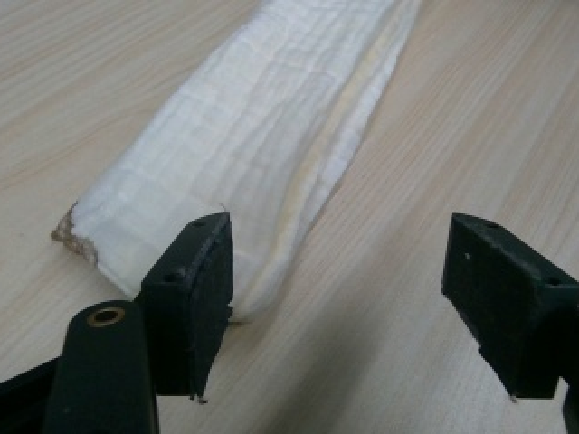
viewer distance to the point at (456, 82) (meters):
0.194
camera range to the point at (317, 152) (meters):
0.168
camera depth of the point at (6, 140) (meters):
0.165
